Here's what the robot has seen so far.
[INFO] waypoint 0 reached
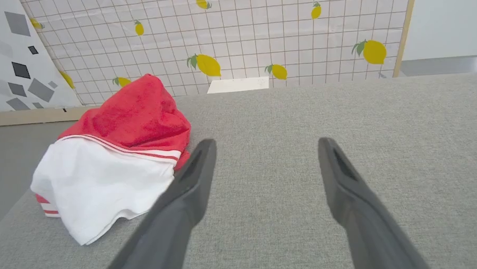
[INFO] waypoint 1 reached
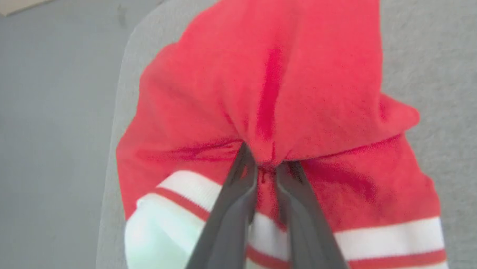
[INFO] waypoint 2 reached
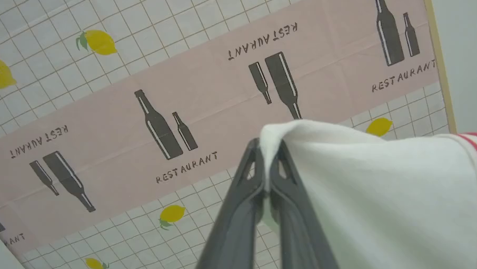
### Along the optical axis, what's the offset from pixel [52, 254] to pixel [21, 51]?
-0.142 metres

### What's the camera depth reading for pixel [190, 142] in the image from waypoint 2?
0.505 metres

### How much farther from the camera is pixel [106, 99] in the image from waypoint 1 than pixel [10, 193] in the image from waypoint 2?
0.269 metres

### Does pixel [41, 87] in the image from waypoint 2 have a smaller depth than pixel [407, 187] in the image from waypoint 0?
No

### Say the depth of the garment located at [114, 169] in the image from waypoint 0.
0.269 metres

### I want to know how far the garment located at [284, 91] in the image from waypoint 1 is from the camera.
0.098 metres

